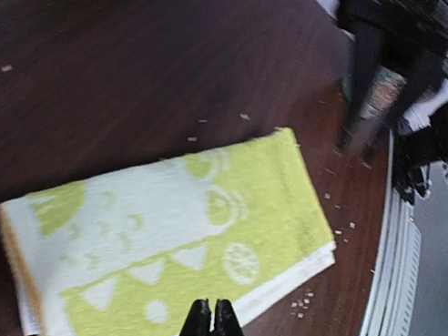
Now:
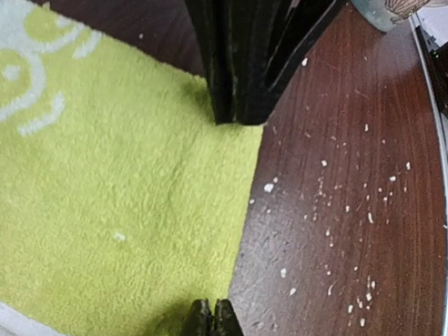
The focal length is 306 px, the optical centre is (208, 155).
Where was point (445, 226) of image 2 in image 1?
[373, 271]
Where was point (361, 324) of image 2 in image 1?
[300, 316]
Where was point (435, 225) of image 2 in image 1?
[364, 269]
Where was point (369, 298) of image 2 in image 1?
[307, 301]
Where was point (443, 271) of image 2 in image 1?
[364, 301]
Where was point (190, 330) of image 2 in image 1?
on the gripper
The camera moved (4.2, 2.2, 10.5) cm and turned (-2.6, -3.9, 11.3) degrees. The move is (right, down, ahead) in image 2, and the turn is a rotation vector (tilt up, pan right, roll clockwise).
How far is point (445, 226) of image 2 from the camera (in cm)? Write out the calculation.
In image 1: (373, 271)
Lens distortion: too large to triangulate
Depth ≈ 20.3 cm
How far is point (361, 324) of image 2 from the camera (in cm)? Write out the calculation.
In image 1: (300, 316)
Lens distortion: too large to triangulate
Depth ≈ 13.1 cm
